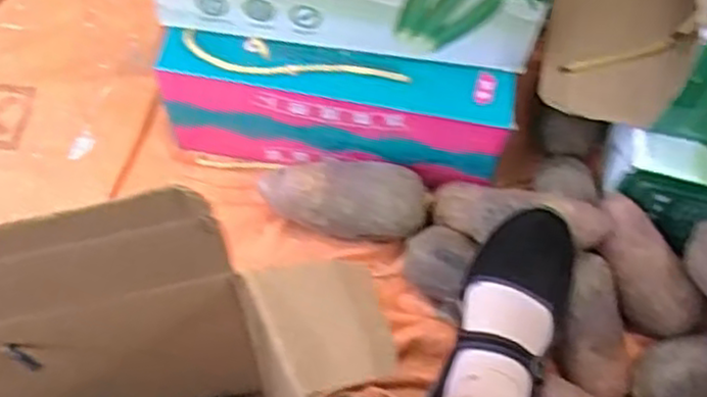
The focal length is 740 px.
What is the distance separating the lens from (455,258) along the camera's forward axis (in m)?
0.676

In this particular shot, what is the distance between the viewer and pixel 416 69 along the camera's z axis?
700mm

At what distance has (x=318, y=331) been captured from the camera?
1.125ft

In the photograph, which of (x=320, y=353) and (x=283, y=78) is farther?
(x=283, y=78)

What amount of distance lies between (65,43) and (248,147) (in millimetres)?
282

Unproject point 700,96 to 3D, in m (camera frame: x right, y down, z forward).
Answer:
(0.281, -0.083, 0.599)

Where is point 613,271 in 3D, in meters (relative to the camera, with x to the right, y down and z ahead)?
(0.241, 0.068, 0.684)

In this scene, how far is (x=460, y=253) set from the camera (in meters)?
0.676

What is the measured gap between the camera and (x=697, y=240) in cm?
67.6

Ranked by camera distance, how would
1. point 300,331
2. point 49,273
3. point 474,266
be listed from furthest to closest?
point 474,266
point 300,331
point 49,273

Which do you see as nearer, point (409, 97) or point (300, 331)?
point (300, 331)

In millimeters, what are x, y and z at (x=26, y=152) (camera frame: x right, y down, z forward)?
(-353, -50, 788)

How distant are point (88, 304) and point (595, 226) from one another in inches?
18.47

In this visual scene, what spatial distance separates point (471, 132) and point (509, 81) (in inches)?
2.42

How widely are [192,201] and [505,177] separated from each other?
0.573 meters

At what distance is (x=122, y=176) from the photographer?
0.775 meters

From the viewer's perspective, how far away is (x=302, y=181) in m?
0.716

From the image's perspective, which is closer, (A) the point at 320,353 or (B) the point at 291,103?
(A) the point at 320,353

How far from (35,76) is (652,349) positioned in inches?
28.29

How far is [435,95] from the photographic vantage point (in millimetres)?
683

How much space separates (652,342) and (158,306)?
0.512 m

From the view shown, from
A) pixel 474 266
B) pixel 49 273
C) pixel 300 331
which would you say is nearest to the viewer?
pixel 49 273

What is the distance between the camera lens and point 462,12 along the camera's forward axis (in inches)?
25.14
